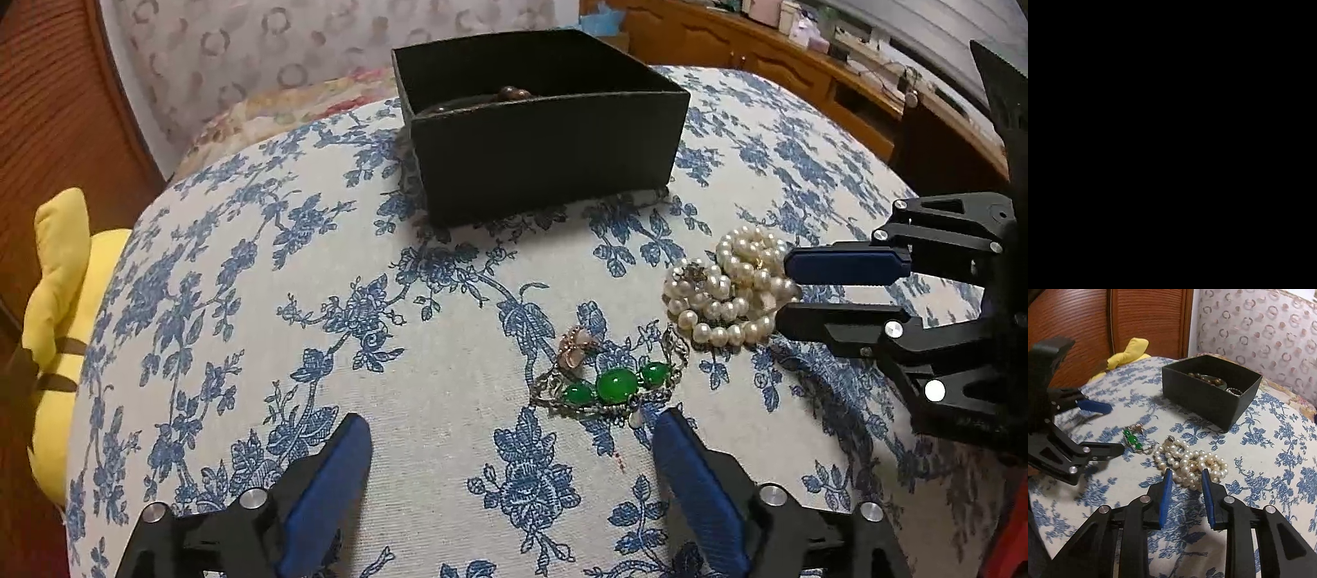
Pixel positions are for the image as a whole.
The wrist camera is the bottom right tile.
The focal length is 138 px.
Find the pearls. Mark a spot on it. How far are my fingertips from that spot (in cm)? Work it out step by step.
Where the fingertips would meet: at (1188, 477), depth ≈ 12.9 cm
Pearls: at (1190, 463), depth ≈ 14.1 cm
Forward = object depth - fingertip depth = 14.1 - 12.9 = 1.2 cm
Right of the fingertips ≈ 0.3 cm
Down from the fingertips ≈ -1.2 cm
Straight-line distance = √(forward² + right² + down²) = √(1.2² + 0.3² + (-1.2)²) = 1.7 cm
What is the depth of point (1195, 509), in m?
0.12
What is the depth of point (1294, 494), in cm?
12.2
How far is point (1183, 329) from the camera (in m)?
1.01
